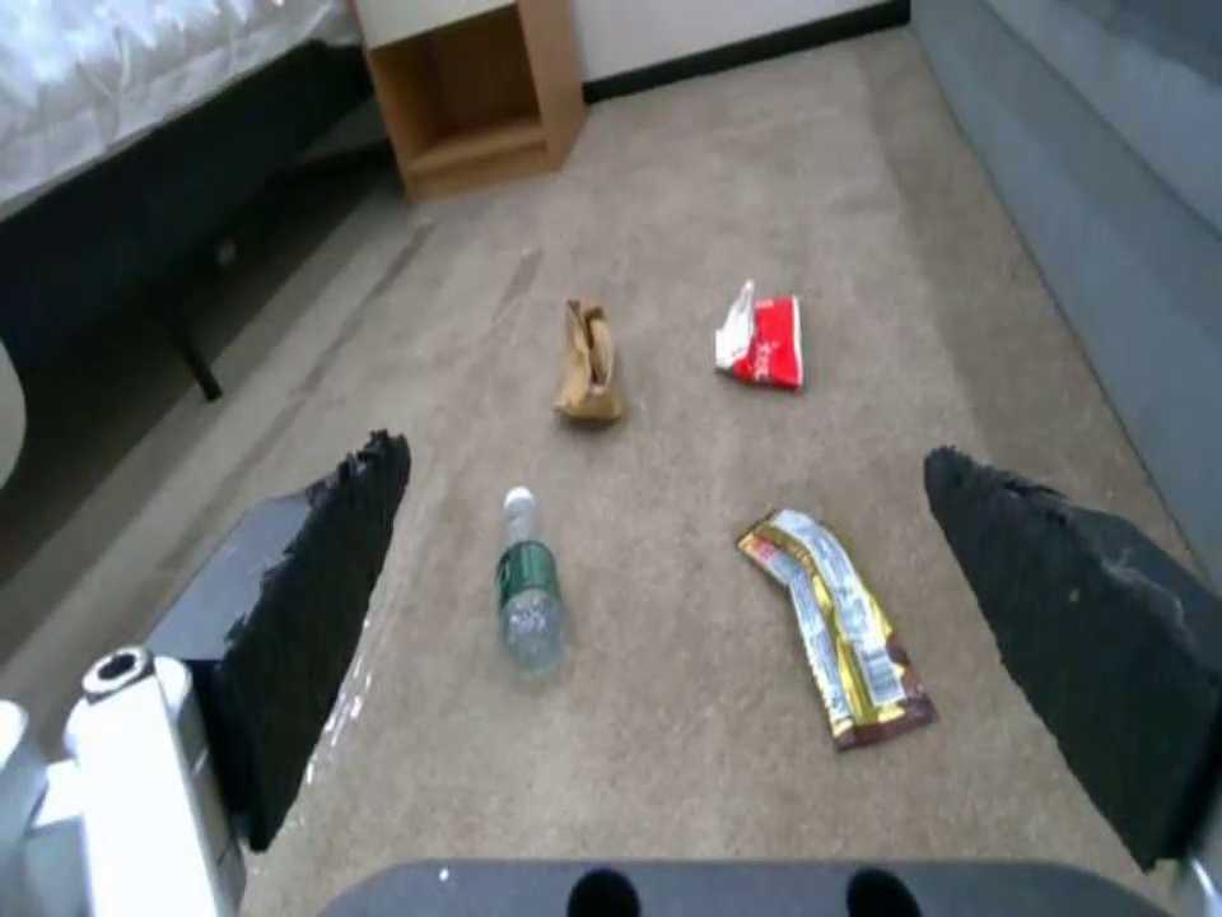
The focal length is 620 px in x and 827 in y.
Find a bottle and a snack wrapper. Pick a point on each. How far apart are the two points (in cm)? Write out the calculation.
Bottle: at (528, 599), depth ≈ 53.4 cm
Snack wrapper: at (838, 628), depth ≈ 48.7 cm
Offset in the image plane ≈ 25.0 cm
Depth offset = 53.4 − 48.7 = 4.7 cm
Total distance = √(offset in the image plane² + depth offset²) = √(25.0² + 4.7²) = 25.4 cm
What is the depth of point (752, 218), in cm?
104.3
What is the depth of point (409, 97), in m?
1.545
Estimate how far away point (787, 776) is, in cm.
45.0
